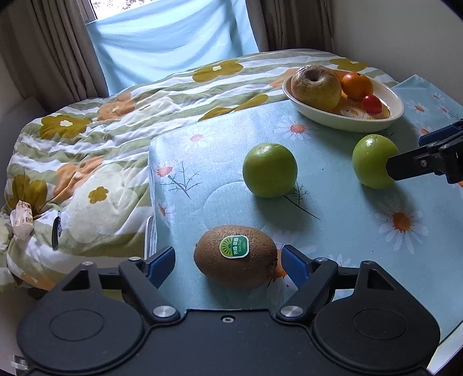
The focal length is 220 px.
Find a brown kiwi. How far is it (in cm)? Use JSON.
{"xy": [235, 256], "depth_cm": 14.4}
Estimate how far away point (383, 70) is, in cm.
82.1
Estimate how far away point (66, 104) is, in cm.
108.0
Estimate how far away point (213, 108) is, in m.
0.744
